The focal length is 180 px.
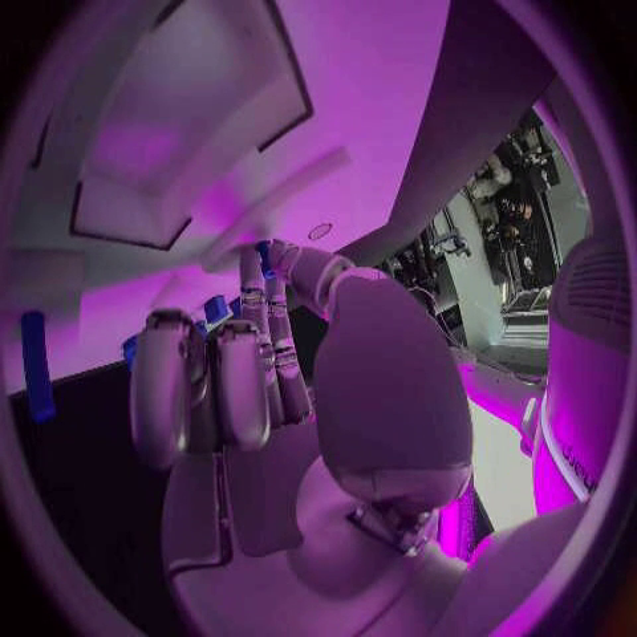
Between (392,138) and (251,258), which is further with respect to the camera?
(251,258)

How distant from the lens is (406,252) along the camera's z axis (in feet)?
1.878

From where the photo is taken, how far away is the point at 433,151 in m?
0.101

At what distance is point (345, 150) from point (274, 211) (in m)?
0.048

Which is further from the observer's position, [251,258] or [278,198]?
[251,258]

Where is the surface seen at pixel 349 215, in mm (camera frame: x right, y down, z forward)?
(32, -75, 154)

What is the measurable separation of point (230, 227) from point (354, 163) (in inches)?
3.12

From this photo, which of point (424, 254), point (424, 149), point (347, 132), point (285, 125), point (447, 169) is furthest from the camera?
point (424, 254)

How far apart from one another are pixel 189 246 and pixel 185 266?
0.063 ft

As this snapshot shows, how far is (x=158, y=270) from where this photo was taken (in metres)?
0.086

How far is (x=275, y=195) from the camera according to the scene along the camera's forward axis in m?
0.087

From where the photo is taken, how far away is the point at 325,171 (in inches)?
3.42

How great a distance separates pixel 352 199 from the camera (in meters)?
0.129

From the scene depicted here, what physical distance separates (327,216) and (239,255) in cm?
7.2

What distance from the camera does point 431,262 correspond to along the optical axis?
20.75 inches

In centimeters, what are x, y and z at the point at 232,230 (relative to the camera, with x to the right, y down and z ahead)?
(-4.8, -4.1, 9.5)

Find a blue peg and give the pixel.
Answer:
(37, 368)

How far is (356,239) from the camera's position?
0.234m
